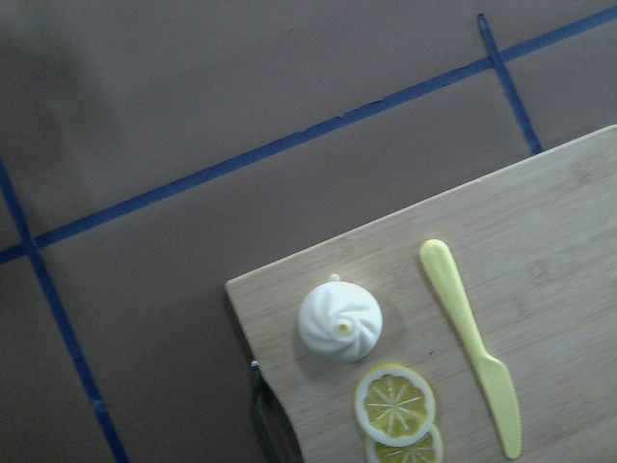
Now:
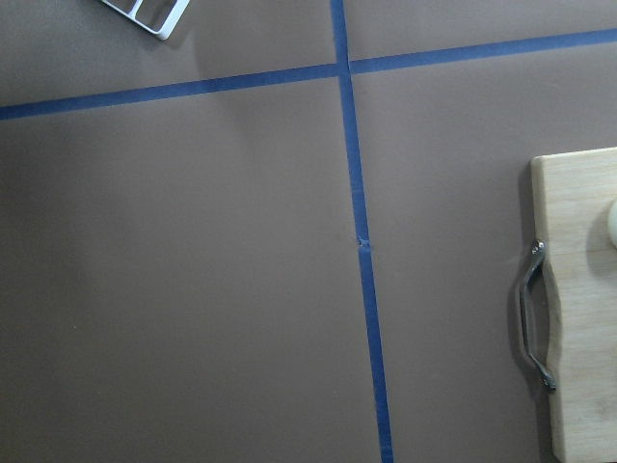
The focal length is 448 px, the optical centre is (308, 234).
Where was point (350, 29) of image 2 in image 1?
[27, 209]
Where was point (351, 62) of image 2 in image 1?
[35, 238]
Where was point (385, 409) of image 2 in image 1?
out of view
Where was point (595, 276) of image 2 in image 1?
[312, 381]
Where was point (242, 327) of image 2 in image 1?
out of view
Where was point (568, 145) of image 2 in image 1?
[258, 259]
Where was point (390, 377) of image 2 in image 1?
out of view
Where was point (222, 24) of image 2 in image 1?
out of view
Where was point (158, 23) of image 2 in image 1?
out of view
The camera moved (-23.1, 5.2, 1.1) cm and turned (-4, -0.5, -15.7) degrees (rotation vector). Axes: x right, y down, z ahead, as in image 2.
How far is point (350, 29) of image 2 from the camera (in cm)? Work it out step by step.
In image 1: (27, 209)
Lens distortion: small
With the camera's turn undone = (27, 209) rotated by (4, 0.5, 15.7) degrees = (51, 103)
Parallax in x = 51 - 350 = -299 px
Pixels from centre = 51 - 308 = -257 px
Depth = (focal length · move right - pixels from centre · move ahead) / parallax = (448 · (-23.1) - (-257) · 1.1) / (-299) = (-10348.8 - (-282.7)) / (-299) = -10066.1 / (-299) = 33.7 cm
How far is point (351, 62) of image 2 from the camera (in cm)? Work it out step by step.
In image 1: (35, 238)
Lens distortion: small
With the camera's turn undone = (35, 238) rotated by (4, 0.5, 15.7) degrees = (52, 133)
Parallax in x = 52 - 351 = -299 px
Pixels from centre = 52 - 308 = -256 px
Depth = (focal length · move right - pixels from centre · move ahead) / parallax = (448 · (-23.1) - (-256) · 1.1) / (-299) = (-10348.8 - (-281.6)) / (-299) = -10067.2 / (-299) = 33.7 cm
